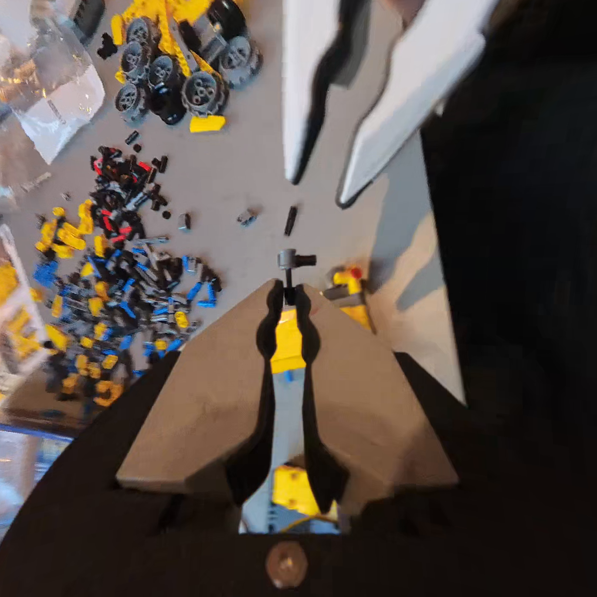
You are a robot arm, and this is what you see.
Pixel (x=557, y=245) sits 29.4 cm from the camera.
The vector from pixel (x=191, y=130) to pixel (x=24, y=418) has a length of 31.4 cm.
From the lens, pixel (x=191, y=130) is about 33.2 cm away.
